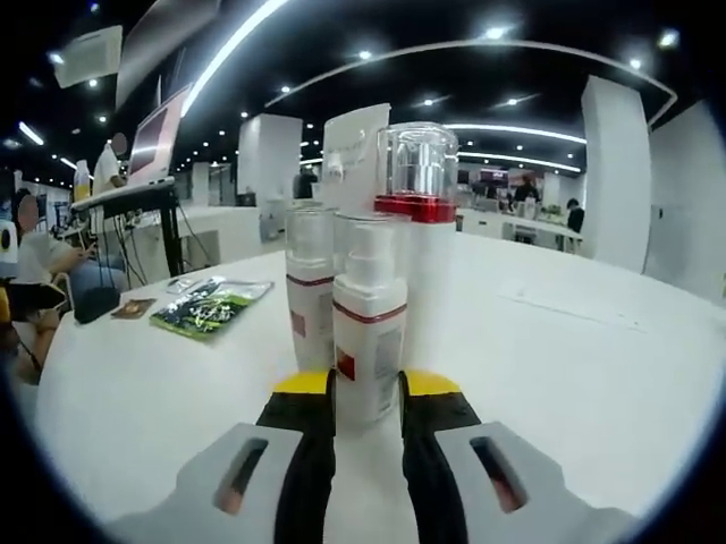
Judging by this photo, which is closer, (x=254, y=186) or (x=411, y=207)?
(x=411, y=207)

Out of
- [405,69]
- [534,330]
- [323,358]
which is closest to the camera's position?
[323,358]

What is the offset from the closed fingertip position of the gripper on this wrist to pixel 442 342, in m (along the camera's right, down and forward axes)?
(0.062, 0.019, 0.089)

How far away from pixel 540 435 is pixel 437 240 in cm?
15.1

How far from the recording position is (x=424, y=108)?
11.775ft

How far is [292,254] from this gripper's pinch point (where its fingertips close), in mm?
84

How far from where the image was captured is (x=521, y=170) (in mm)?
3978

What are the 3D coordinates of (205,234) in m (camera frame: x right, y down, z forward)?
(-1.289, -0.258, 1.590)

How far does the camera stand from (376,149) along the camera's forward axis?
0.122 metres

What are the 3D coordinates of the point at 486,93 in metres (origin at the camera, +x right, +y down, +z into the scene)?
(1.768, -2.586, 2.566)

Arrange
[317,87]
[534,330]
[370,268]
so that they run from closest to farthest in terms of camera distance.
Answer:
[370,268] < [534,330] < [317,87]

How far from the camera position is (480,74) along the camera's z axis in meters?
2.120

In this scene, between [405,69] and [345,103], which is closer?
[405,69]

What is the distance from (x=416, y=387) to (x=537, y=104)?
4.167 meters

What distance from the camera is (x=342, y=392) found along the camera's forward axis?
4.42 inches

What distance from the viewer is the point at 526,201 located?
7.975ft

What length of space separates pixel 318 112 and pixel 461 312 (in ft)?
17.093

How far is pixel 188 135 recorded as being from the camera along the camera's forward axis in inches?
138.88

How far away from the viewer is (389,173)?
0.390 feet

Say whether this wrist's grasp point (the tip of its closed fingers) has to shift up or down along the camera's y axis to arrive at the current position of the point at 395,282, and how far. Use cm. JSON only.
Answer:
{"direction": "up", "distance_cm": 4.8}

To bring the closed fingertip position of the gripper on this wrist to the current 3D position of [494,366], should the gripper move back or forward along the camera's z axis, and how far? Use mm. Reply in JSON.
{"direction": "forward", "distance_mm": 49}

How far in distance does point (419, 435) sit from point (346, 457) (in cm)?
7.3

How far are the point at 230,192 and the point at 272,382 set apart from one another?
5283mm

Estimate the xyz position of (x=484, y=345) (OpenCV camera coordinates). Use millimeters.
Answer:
(116, 78, 209)

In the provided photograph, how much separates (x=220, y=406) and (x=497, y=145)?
559.8 cm

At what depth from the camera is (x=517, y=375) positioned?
16.1 cm

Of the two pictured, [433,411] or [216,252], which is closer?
[433,411]
